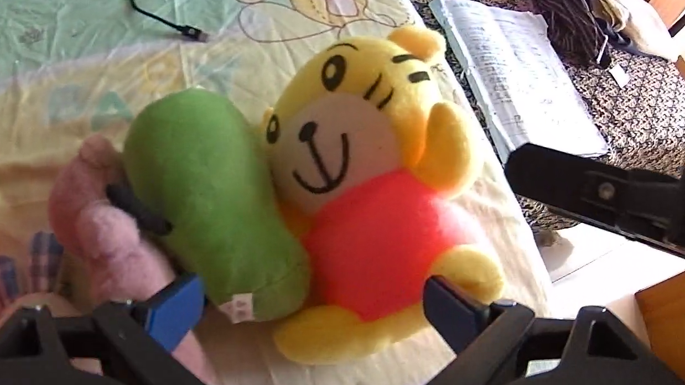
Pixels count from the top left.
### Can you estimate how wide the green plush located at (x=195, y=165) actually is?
0.056 metres

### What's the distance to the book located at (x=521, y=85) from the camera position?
0.514 metres

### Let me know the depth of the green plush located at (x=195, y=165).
0.190 metres

